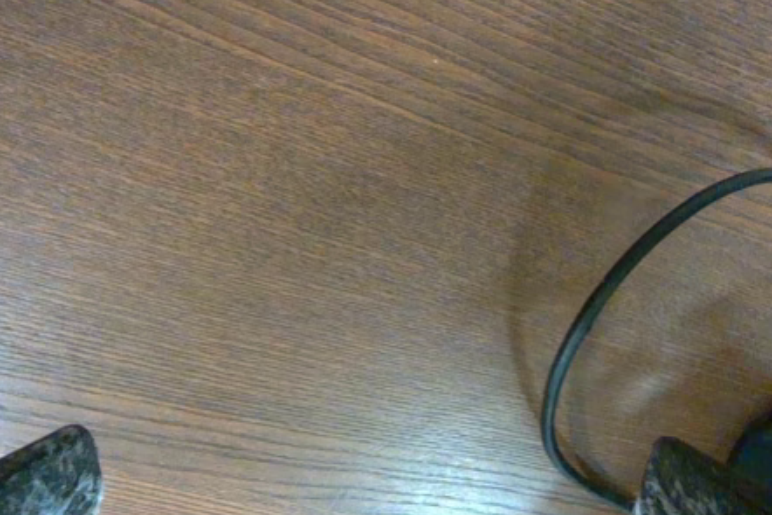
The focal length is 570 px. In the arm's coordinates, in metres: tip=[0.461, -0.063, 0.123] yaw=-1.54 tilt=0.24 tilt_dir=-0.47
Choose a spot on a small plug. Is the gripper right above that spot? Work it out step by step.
Small plug: pixel (758, 461)
Where the gripper would land: (341, 268)
Gap right in the picture ≈ 0.193 m
Gap up in the picture ≈ -0.096 m
Picture right, in the arm's axes = (cos(yaw), sin(yaw)) = (cos(-1.54), sin(-1.54)) = (0.031, -1.000)
Picture up, in the arm's axes = (-sin(yaw), cos(yaw)) = (1.000, 0.031)
Move = gap right × picture right + gap up × picture up = 0.193 × (0.031, -1.000) + (-0.096) × (1.000, 0.031) = (-0.090, -0.196) m
New position = tip + move = (0.461, -0.063) + (-0.090, -0.196) = (0.371, -0.259) m
Length of the move = √((-0.090)² + (-0.196)²) = 0.216 m
Lined up (within 0.02 m)? 0.216 ≥ 0.02, so no
